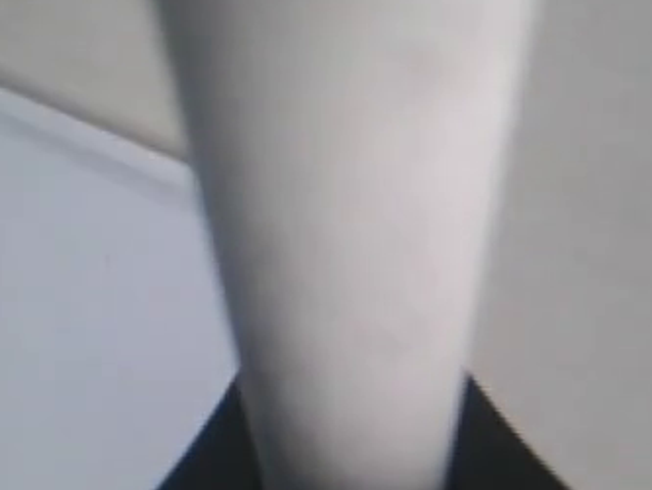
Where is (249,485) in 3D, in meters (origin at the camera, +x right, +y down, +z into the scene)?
(-0.007, 0.021, 0.088)

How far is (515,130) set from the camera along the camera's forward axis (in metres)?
0.284

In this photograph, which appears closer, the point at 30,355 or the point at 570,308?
the point at 570,308

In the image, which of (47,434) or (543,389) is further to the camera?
(47,434)

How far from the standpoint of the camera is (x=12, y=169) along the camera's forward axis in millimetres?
326

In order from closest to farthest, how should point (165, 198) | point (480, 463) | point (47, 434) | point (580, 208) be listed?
point (480, 463) → point (580, 208) → point (165, 198) → point (47, 434)

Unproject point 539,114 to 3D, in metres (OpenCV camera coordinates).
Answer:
(0.063, -0.038, 0.282)

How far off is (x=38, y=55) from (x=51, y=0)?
19mm

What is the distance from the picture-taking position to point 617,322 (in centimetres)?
29.0

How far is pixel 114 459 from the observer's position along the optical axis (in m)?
0.342

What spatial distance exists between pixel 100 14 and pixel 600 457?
20.8cm

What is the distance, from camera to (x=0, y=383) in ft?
1.138

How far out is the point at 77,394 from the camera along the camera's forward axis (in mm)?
340

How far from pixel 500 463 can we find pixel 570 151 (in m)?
0.205

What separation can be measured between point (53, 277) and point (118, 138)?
5.5 cm

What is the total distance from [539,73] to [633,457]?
0.119m

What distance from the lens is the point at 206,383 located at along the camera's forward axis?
32.6 cm

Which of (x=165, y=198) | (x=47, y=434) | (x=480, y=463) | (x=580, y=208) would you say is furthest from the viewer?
(x=47, y=434)

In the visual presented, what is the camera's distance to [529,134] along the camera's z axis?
284 mm

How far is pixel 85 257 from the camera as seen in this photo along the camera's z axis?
327mm

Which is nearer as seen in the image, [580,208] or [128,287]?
[580,208]

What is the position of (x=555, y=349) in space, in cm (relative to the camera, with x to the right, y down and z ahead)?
(6.9, 3.1, 29.7)

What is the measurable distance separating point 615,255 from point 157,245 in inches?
5.69
